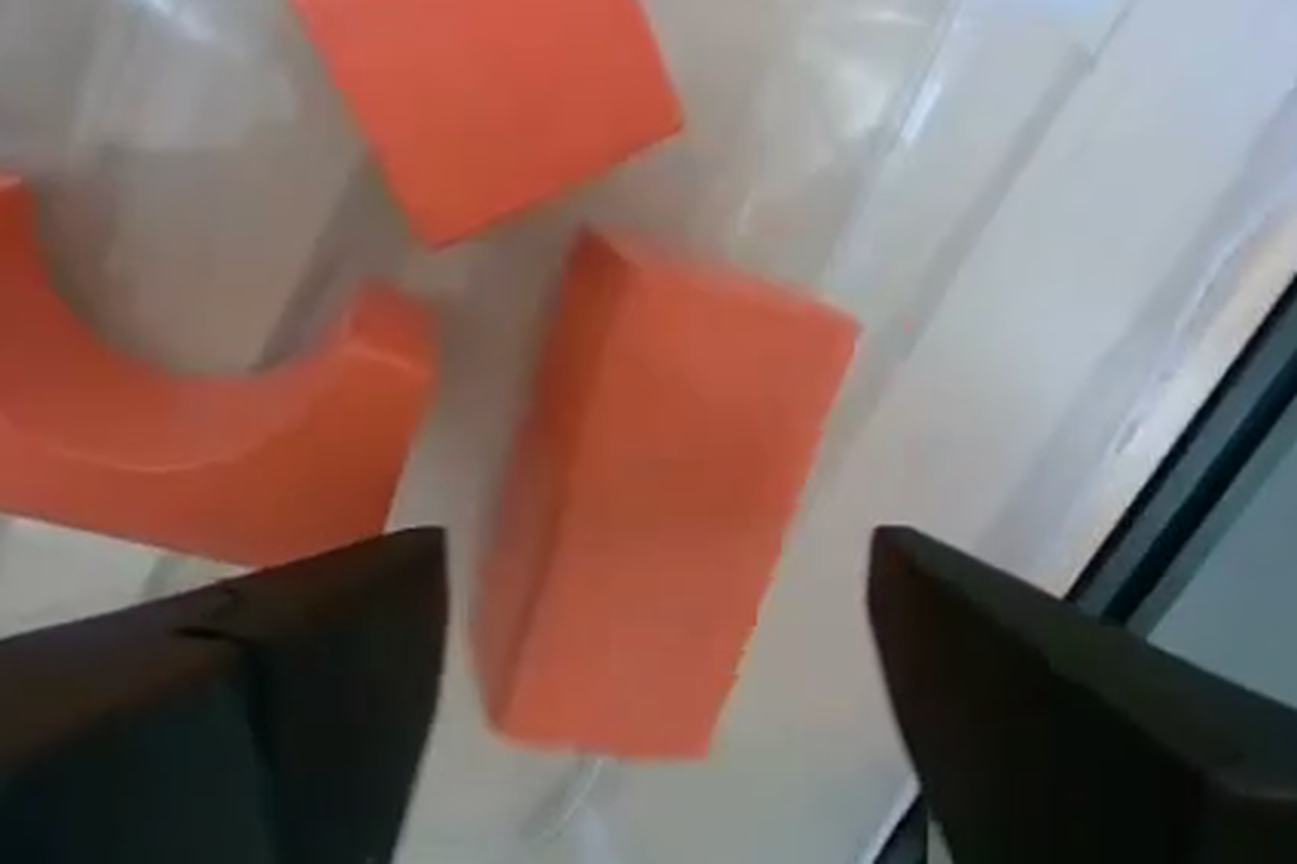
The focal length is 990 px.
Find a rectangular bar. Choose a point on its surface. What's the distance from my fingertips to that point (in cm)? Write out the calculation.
Where the fingertips would meet: at (663, 576), depth ≈ 11.0 cm
Rectangular bar: at (660, 493), depth ≈ 11.9 cm
Ahead = object depth - fingertip depth = 11.9 - 11.0 = 0.9 cm
Right of the fingertips ≈ 0.1 cm
Down from the fingertips ≈ -0.8 cm
Distance = √(ahead² + right² + down²) = √(0.9² + 0.1² + (-0.8)²) = 1.2 cm
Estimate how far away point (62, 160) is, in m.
0.124
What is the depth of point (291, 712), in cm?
6.9
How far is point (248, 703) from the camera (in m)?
0.066
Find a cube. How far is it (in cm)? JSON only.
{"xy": [486, 44], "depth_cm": 9.4}
